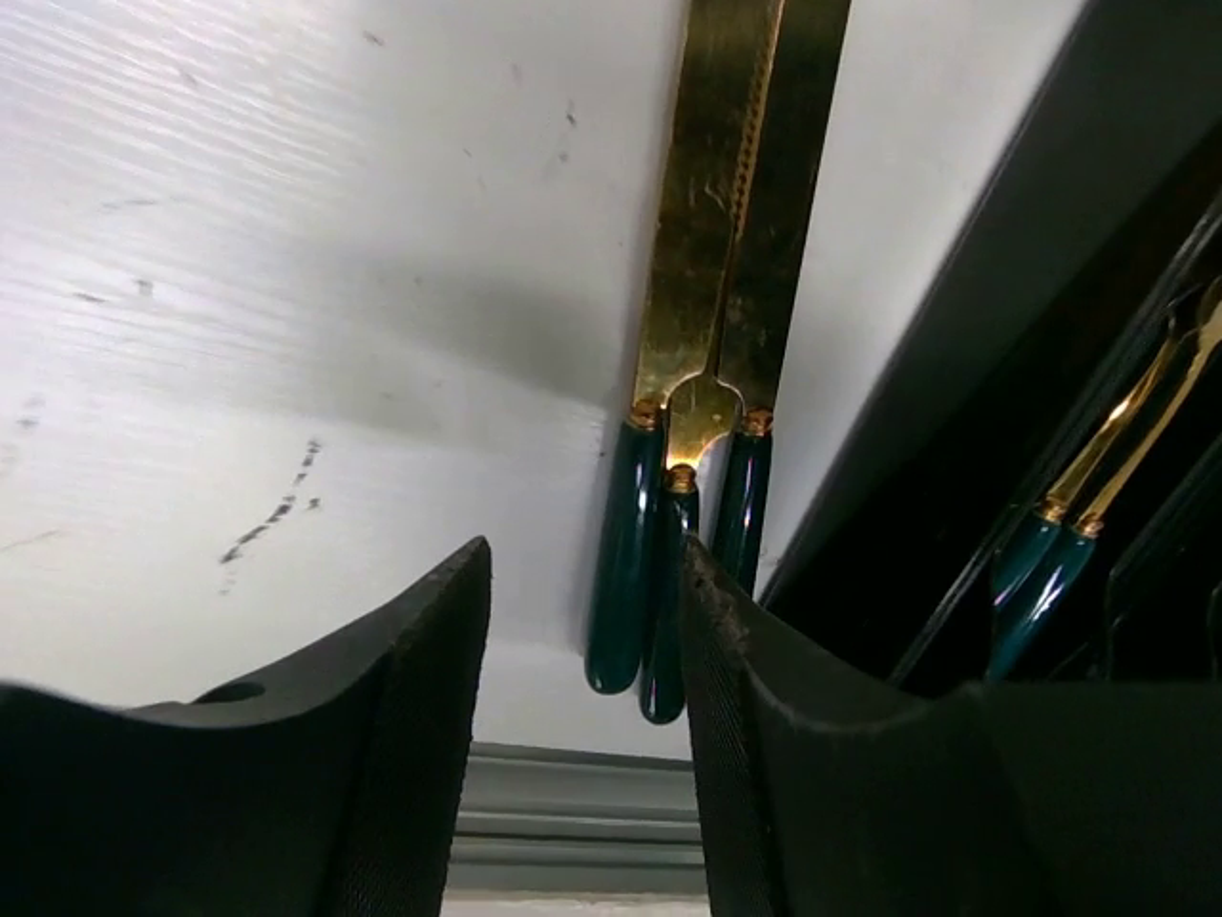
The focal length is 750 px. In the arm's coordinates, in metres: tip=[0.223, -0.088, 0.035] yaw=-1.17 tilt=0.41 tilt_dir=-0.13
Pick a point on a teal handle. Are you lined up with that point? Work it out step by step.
Teal handle: pixel (625, 549)
Spot straight below the gripper: (557, 470)
Gap right in the picture ≈ 0.014 m
Gap up in the picture ≈ -0.018 m
Picture right, in the arm's axes = (cos(yaw), sin(yaw)) = (cos(-1.17), sin(-1.17)) = (0.390, -0.921)
Picture up, in the arm's axes = (-sin(yaw), cos(yaw)) = (0.921, 0.390)
Move = gap right × picture right + gap up × picture up = 0.014 × (0.390, -0.921) + (-0.018) × (0.921, 0.390) = (-0.011, -0.020) m
New position = tip + move = (0.223, -0.088) + (-0.011, -0.020) = (0.212, -0.108) m
Length of the move = √((-0.011)² + (-0.020)²) = 0.023 m
Lined up (within 0.02 m)? 0.023 ≥ 0.02, so no
